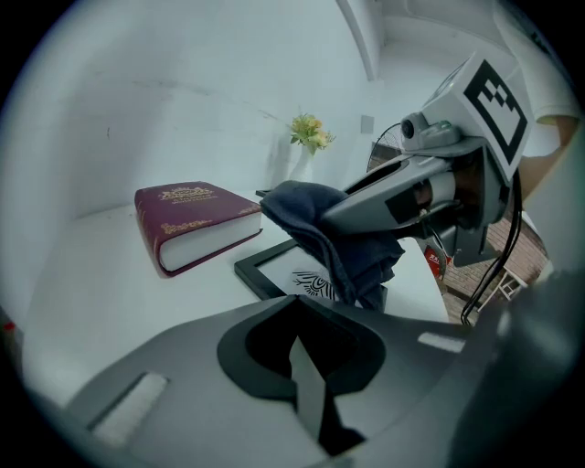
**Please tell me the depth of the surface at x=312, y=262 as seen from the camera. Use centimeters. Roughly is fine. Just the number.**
18

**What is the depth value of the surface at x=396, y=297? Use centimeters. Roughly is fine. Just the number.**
15

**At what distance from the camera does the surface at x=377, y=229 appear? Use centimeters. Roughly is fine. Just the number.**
9

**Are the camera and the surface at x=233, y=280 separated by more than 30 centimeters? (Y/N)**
N.

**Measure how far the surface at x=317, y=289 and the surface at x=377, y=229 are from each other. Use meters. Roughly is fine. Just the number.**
0.09

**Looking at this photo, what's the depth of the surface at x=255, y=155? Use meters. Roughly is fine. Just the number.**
0.45

